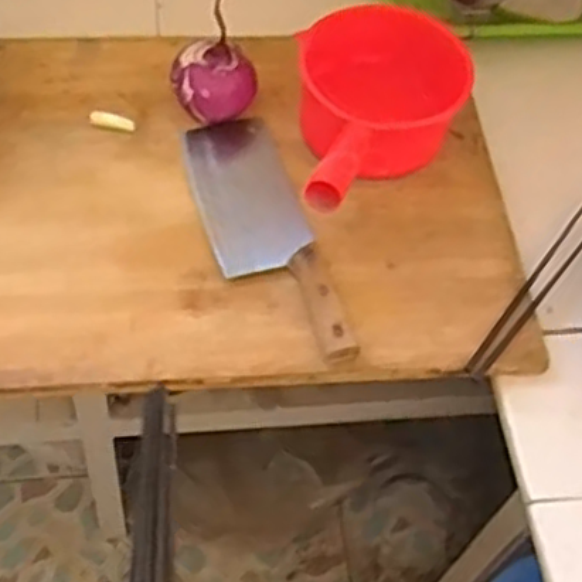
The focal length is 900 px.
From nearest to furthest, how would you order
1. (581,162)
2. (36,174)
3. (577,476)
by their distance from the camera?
(577,476), (36,174), (581,162)

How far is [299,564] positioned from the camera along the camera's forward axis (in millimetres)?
1488

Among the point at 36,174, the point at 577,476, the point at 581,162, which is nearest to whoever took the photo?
the point at 577,476

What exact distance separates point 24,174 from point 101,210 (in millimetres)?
86

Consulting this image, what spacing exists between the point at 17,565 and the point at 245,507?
388 mm

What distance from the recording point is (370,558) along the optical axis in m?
1.509

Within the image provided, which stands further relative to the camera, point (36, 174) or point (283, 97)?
point (283, 97)

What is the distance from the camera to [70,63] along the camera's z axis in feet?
3.071

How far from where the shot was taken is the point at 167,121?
2.997ft

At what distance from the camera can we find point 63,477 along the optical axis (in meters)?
1.491

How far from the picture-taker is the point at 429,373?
790mm

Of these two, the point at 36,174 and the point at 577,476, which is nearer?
the point at 577,476

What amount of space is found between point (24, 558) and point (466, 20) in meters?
1.054

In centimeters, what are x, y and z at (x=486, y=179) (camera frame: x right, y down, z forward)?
(19.7, -11.3, 92.2)

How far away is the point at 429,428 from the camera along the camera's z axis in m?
1.521

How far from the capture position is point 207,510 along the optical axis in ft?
4.597

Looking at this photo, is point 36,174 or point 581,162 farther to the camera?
point 581,162

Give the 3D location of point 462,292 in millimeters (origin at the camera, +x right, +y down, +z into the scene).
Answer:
(156, 2, 829)

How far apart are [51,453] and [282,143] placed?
832 mm

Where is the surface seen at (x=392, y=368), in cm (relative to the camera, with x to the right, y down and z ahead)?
(8.8, 6.8, 78.6)

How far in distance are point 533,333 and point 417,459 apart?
0.764 m

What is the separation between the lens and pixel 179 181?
2.880 ft

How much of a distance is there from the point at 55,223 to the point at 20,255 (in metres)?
0.048
